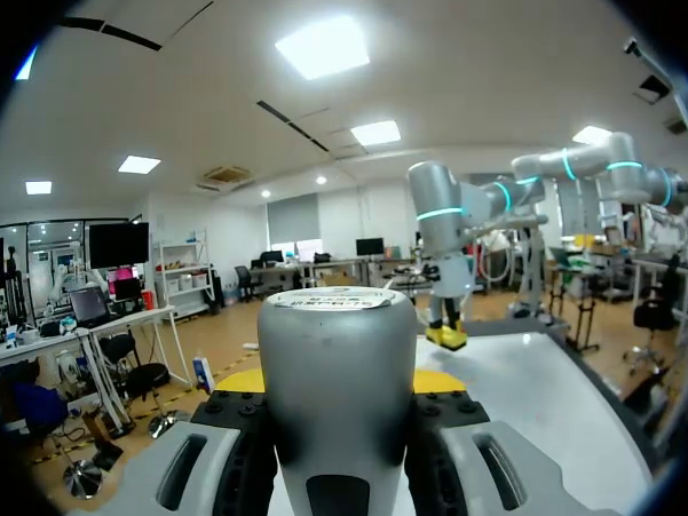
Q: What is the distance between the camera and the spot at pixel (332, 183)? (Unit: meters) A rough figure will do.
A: 5.1
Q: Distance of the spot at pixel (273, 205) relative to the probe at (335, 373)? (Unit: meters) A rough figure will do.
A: 6.2
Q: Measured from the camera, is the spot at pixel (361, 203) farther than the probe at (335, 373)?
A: yes
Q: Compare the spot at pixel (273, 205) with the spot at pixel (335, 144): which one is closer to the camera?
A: spot at pixel (335, 144)
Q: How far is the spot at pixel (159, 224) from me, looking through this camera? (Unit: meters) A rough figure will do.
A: 3.7
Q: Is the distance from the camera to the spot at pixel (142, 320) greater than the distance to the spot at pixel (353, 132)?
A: no
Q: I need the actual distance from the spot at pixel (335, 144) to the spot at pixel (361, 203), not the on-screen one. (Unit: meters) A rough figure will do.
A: 2.0
